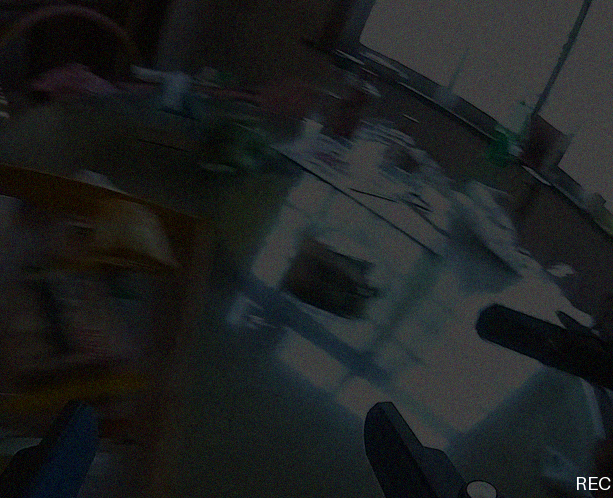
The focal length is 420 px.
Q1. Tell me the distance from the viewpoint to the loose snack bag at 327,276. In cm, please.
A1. 40.2cm.

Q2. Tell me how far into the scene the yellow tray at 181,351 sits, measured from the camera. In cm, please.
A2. Maybe 24.3cm.

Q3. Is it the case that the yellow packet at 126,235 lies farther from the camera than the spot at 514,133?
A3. Nope.

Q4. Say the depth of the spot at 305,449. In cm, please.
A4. That's 29.3cm.

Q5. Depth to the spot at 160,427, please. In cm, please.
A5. 20.9cm from the camera.

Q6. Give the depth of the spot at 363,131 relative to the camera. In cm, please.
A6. Around 98.6cm.

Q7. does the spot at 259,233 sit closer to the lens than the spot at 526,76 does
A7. Yep.

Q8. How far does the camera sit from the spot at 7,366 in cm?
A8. I'd say 17.3cm.

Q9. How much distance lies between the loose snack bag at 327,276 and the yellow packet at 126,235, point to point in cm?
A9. They're about 19.8cm apart.

